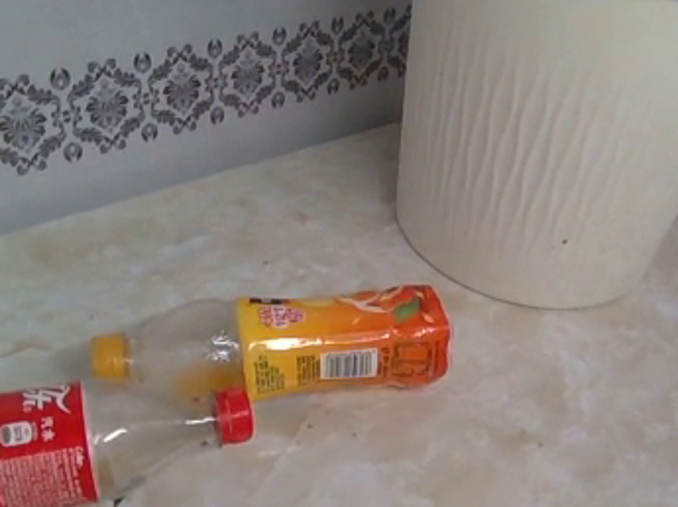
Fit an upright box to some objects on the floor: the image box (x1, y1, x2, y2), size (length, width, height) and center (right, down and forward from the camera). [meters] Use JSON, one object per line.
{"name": "orange juice bottle", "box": [90, 285, 450, 401], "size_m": [0.197, 0.062, 0.062], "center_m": [-0.035, 0.061, 0.466]}

